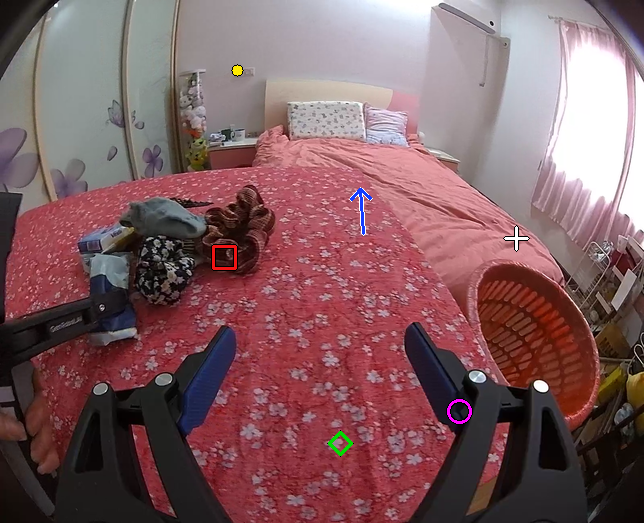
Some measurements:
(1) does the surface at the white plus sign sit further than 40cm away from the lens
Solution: yes
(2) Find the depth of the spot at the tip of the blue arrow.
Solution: 41.9cm
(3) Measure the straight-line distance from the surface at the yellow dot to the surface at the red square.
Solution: 216.7cm
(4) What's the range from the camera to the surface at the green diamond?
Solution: 11.9cm
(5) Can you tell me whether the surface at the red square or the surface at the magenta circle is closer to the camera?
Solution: the surface at the magenta circle
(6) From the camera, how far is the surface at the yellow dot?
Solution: 153.2cm
